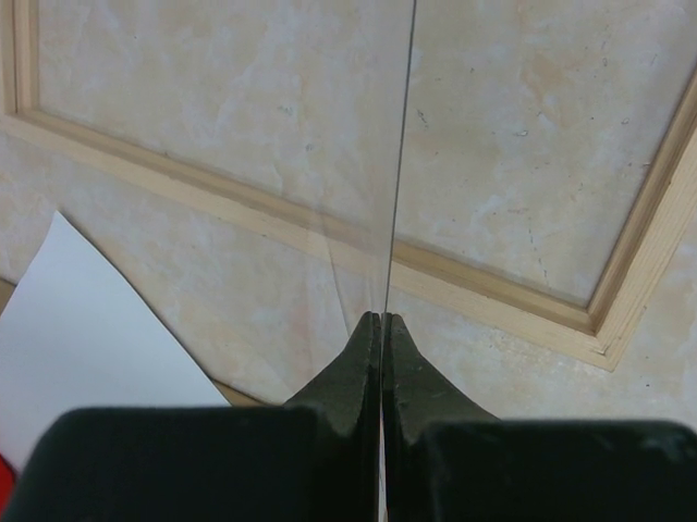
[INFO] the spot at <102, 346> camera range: 39.5 centimetres
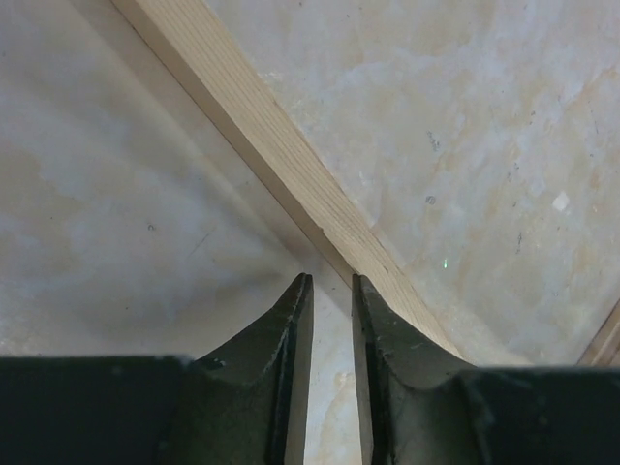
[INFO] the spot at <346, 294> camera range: 17.2 centimetres
